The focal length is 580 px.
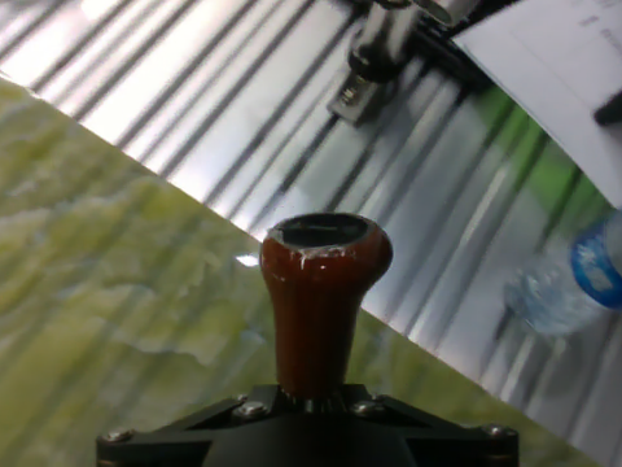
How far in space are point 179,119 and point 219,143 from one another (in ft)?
0.120

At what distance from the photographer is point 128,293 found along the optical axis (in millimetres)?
408

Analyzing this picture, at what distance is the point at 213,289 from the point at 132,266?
0.191 ft

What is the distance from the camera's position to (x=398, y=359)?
424 millimetres

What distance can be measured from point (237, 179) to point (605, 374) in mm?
319

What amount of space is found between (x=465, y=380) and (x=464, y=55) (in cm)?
27.1

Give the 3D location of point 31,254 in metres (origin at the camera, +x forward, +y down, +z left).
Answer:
(0.406, 0.015, 0.191)

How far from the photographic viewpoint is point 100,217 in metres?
0.423

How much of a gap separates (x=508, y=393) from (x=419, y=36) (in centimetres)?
30.2

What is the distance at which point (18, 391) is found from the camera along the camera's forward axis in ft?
1.235

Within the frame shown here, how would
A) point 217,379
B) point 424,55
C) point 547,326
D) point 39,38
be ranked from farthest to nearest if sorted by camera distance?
point 424,55
point 39,38
point 547,326
point 217,379

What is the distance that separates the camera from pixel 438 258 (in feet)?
1.501

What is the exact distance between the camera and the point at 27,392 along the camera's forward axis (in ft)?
1.237

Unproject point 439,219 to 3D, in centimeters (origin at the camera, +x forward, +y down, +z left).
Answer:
(46.9, -1.1, -10.4)

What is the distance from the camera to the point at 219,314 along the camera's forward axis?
41.3 cm

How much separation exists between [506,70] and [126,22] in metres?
0.313

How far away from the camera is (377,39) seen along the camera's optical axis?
1.421ft

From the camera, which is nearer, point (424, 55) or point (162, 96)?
point (162, 96)

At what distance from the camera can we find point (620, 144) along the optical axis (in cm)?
45.5

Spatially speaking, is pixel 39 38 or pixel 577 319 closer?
pixel 577 319

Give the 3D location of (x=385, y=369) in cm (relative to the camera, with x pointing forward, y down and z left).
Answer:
(42.0, 9.7, -5.3)

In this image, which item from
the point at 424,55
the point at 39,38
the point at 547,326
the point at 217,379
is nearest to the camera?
the point at 217,379
